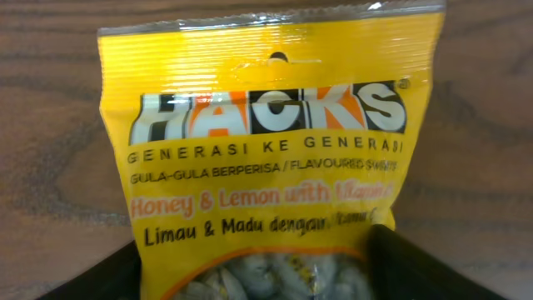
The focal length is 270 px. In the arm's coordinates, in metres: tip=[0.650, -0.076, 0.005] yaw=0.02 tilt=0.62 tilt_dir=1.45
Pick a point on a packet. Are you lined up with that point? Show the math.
Packet: pixel (263, 105)
Going straight down, the gripper lands at: (263, 248)
Offset right in the picture ≈ -0.001 m
Offset up in the picture ≈ 0.047 m
Picture right, in the arm's axes = (cos(yaw), sin(yaw)) = (cos(0.02), sin(0.02)) = (1.000, 0.020)
Picture up, in the arm's axes = (-sin(yaw), cos(yaw)) = (-0.020, 1.000)
Move = offset right * picture right + offset up * picture up = -0.001 * (1.000, 0.020) + 0.047 * (-0.020, 1.000) = (-0.002, 0.047) m
New position = tip + move = (0.650, -0.076) + (-0.002, 0.047) = (0.648, -0.029) m
Distance to move = sqrt((-0.002)^2 + 0.047^2) = 0.047 m
Lined up (within 0.02 m)? 0.047 >= 0.02, so no
